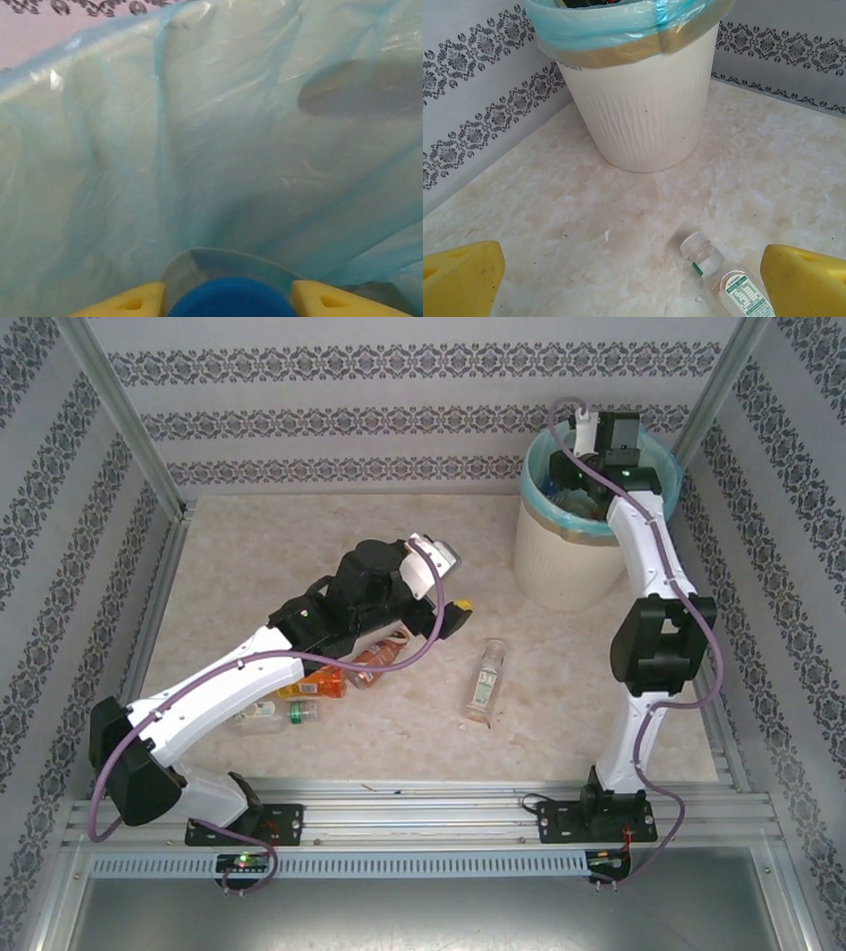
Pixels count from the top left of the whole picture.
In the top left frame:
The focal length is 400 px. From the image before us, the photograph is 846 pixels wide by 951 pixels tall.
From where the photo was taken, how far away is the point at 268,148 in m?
0.139

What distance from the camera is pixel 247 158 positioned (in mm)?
139

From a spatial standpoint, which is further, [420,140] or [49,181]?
[420,140]

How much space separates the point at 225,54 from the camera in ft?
0.336

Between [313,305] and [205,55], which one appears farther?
[205,55]

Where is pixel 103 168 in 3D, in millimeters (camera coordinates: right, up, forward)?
(-30, -3, 113)

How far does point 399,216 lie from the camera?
0.163m

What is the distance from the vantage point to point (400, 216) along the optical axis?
16.3 centimetres

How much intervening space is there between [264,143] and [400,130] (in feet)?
0.155

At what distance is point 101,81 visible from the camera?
92 mm

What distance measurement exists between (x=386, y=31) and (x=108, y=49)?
72 millimetres

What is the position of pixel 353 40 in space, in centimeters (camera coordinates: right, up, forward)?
(3.9, 3.2, 10.7)

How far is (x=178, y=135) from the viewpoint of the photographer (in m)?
0.119

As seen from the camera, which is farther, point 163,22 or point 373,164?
point 373,164

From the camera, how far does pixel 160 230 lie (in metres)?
0.147

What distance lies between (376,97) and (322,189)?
0.154ft

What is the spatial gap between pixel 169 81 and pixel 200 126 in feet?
0.071
